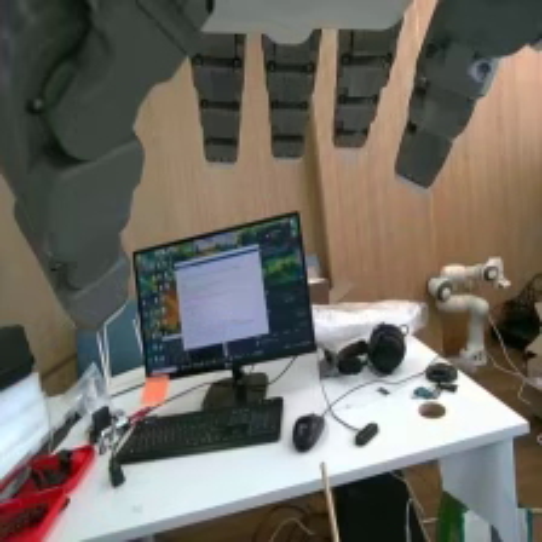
i need the depth for the spot at (468,405)
Report lengths in meters.
about 0.77 m

What distance is there between the spot at (444,293) and the spot at (153,337)? Report lengths in meters.
about 2.11 m

Report the point-to-point distance between the spot at (231,189) and the spot at (468,405). Report lengths in meters.
about 2.18 m

Work out how far the spot at (402,240) is from the camera's viewpoint. Report lengths in meters.
about 2.57 m

What's the depth to the spot at (231,189)? Report lengths in meters.
about 2.67 m

which is nearer, the spot at (444,293) or the spot at (153,337)
the spot at (153,337)

which one closer to camera, the spot at (274,175) or the spot at (279,274)?
the spot at (279,274)

